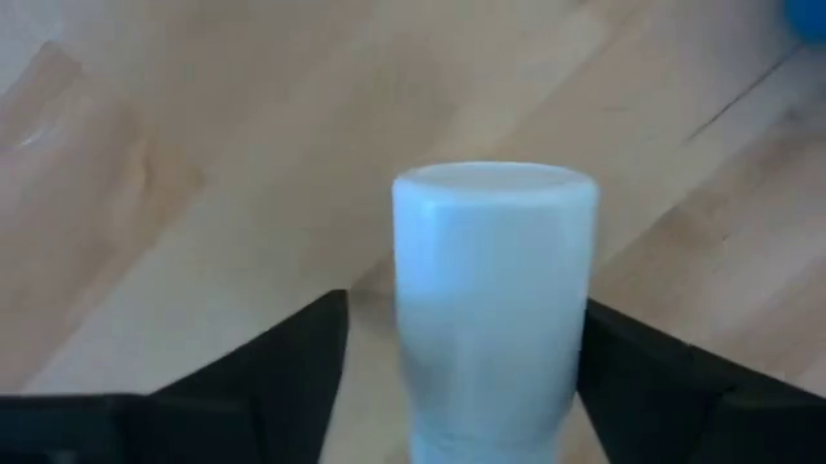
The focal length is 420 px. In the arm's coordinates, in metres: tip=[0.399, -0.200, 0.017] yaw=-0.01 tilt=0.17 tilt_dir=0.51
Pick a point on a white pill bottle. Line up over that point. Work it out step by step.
White pill bottle: pixel (492, 297)
Where the gripper would land: (455, 309)
Gap right in the image ≈ -0.002 m
Gap up in the image ≈ 0.017 m
Image right, in the arm's axes = (cos(yaw), sin(yaw)) = (cos(-0.01), sin(-0.01)) = (1.000, -0.010)
Image up, in the arm's axes = (-sin(yaw), cos(yaw)) = (0.010, 1.000)
Move = gap right × image right + gap up × image up = -0.002 × (1.000, -0.010) + 0.017 × (0.010, 1.000) = (-0.002, 0.017) m
Goal = tip + move = (0.399, -0.200) + (-0.002, 0.017) = (0.397, -0.183) m
Length of the move = √((-0.002)² + 0.017²) = 0.017 m
Lined up before the move (within 0.02 m)? 0.017 < 0.02, so yes
